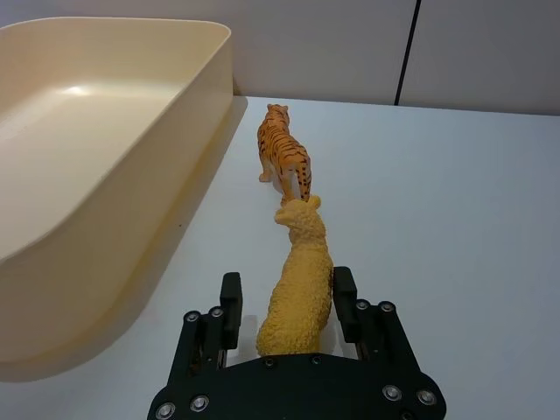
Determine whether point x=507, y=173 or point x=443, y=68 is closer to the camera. I'd say point x=507, y=173.
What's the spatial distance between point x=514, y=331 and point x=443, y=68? Roughly 27.9 cm.
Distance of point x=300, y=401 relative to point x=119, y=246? approx 14.0 cm
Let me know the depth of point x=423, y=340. Approximately 19.7 cm.
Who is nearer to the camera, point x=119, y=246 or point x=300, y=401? The nearer one is point x=300, y=401.
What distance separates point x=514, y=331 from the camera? It's roughly 19.9 cm from the lens.
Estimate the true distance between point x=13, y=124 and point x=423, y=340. Somewhere around 43.4 cm.
